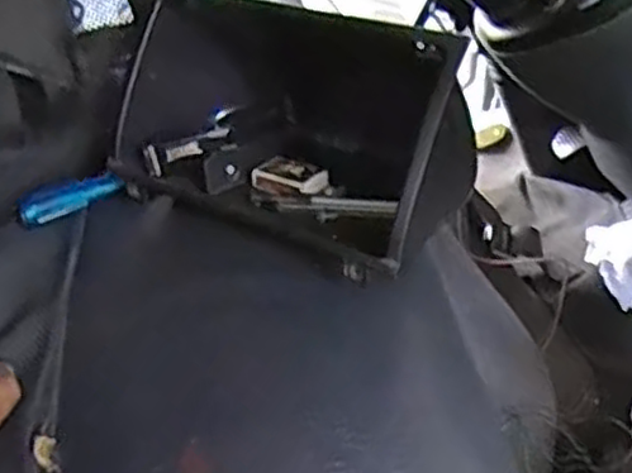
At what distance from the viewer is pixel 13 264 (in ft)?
2.274

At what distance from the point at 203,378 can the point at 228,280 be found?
0.102m

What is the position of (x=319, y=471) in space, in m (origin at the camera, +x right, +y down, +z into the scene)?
(0.002, 0.136, 0.499)

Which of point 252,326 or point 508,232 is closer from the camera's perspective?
point 252,326

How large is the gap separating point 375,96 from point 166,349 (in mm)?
267

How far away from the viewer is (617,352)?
1.081m

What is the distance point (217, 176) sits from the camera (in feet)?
2.332

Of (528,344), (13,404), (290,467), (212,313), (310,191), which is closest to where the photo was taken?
(290,467)

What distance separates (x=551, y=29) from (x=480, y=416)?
480mm

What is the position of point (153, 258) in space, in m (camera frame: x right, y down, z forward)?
(-0.130, 0.018, 0.690)

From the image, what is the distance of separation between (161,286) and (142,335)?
0.187ft

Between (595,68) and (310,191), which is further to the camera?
(595,68)

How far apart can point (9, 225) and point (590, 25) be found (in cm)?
57.9

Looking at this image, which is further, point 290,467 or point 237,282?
point 237,282

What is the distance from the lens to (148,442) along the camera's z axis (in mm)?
532

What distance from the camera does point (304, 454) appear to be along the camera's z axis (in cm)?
51.2

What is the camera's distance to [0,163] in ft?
2.446

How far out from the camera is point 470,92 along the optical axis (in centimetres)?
176.6

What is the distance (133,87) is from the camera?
2.374 feet

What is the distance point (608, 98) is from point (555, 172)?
388 mm

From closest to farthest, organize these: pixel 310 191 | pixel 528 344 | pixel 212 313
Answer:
1. pixel 212 313
2. pixel 310 191
3. pixel 528 344

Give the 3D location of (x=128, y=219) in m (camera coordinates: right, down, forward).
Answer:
(-0.158, -0.015, 0.729)

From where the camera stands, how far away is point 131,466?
519 millimetres
